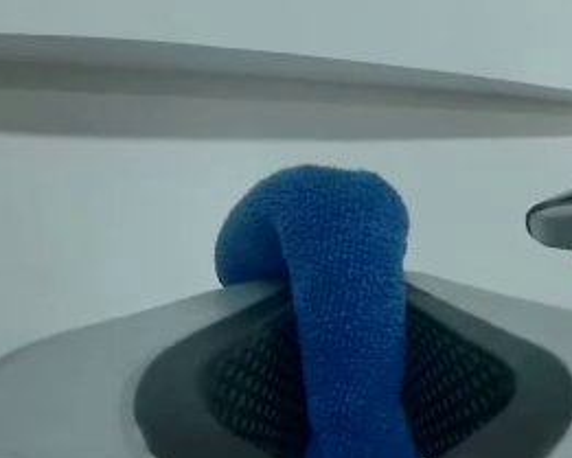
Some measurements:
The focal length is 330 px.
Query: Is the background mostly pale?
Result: Yes, the background is mostly pale.
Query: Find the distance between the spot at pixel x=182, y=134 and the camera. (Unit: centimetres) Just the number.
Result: 71.9
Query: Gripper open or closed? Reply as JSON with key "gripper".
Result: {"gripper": "closed"}
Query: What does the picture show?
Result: A textured blue cloth hangs over the front of a grey gripper, with a pale background crossed by a grey band.
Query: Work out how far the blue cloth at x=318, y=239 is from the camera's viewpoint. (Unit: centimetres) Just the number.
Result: 7.9
